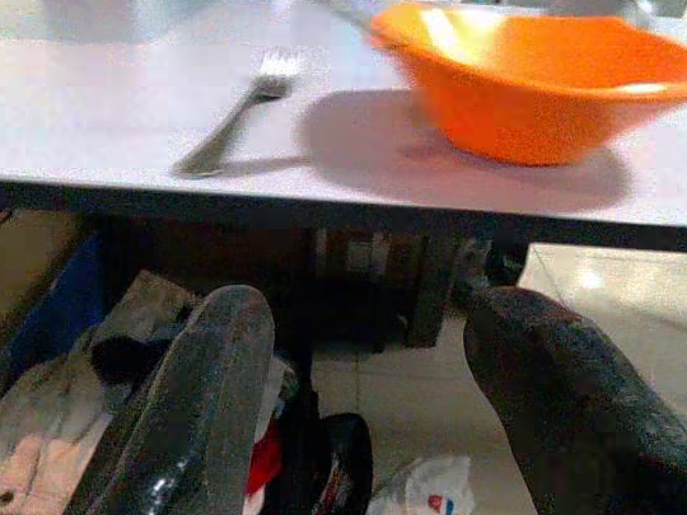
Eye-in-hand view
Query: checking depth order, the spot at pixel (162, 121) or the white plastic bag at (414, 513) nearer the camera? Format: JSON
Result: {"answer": "spot at pixel (162, 121)"}
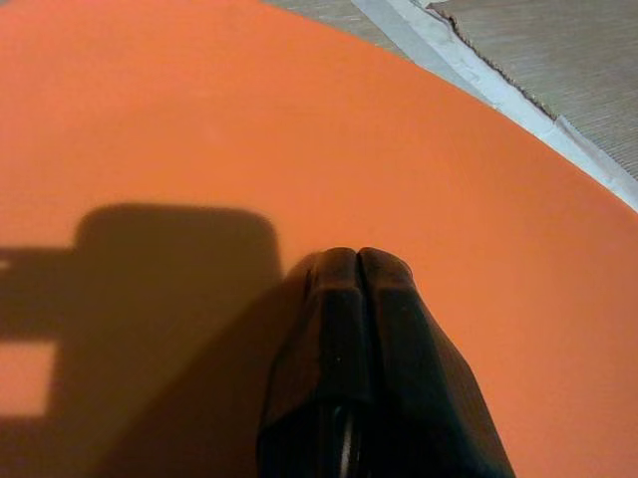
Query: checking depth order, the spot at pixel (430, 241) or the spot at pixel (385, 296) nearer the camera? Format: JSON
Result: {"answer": "spot at pixel (385, 296)"}
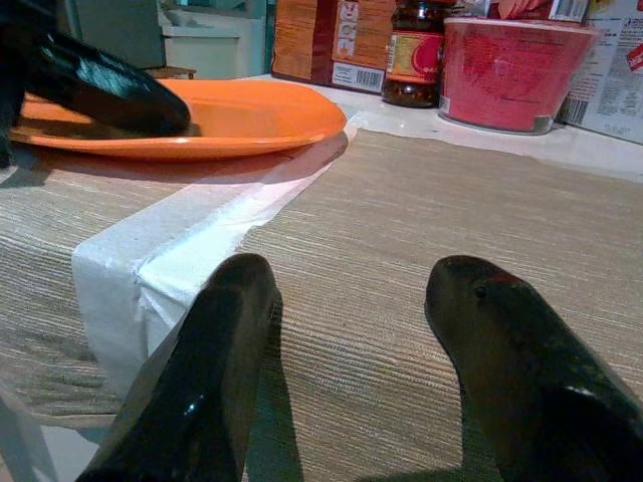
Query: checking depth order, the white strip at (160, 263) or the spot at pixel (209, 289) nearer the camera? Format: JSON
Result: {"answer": "spot at pixel (209, 289)"}
